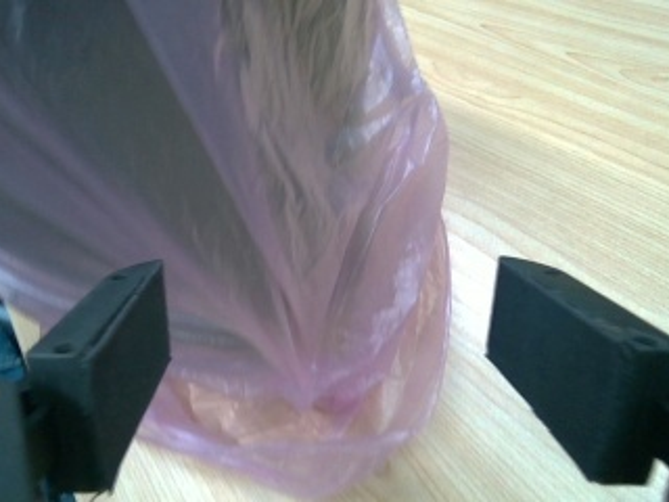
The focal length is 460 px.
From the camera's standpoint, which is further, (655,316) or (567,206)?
(567,206)

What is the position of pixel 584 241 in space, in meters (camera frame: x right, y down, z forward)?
(0.128, -0.005, 0.247)

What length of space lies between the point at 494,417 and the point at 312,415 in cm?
7.8

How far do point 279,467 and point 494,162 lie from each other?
215 mm

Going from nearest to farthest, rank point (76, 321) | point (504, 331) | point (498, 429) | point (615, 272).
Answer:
point (76, 321)
point (504, 331)
point (498, 429)
point (615, 272)

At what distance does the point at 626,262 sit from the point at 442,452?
13.2 centimetres

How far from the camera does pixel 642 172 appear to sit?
0.270 meters

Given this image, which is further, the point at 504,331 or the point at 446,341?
the point at 446,341

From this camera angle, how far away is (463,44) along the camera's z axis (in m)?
0.372

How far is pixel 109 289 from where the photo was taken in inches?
3.23

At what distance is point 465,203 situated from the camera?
0.273 metres

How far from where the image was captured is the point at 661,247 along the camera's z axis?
0.239 metres

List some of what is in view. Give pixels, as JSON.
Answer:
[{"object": "bag", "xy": [164, 157]}]

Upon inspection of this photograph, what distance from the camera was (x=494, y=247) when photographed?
0.252 meters

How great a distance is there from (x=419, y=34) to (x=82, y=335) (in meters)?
0.395

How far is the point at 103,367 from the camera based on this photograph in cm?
6.5

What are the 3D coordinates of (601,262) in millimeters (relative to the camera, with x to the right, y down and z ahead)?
(132, 6, 239)

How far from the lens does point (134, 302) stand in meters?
0.079
